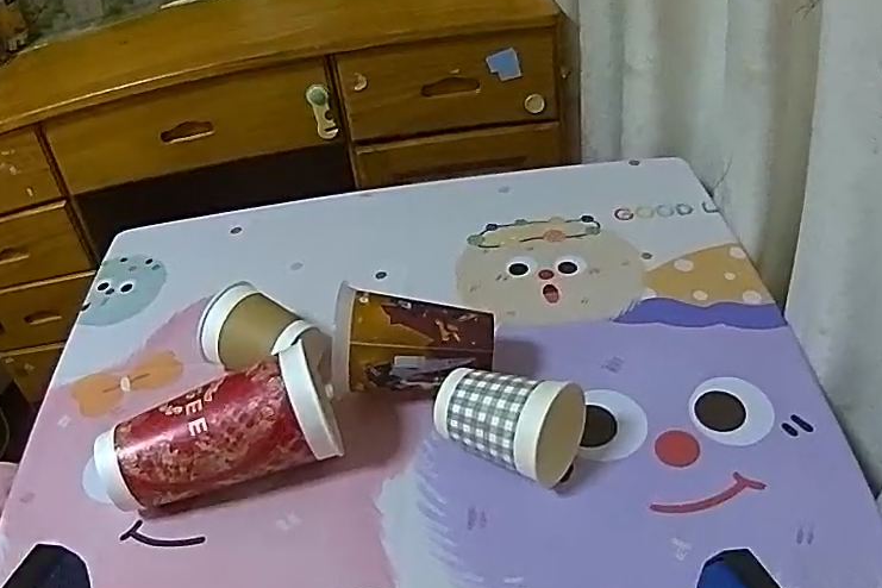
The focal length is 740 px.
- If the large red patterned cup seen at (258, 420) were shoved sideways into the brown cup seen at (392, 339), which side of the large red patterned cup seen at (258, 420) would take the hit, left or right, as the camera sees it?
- right
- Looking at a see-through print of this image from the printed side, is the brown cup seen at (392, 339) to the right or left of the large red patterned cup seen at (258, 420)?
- right
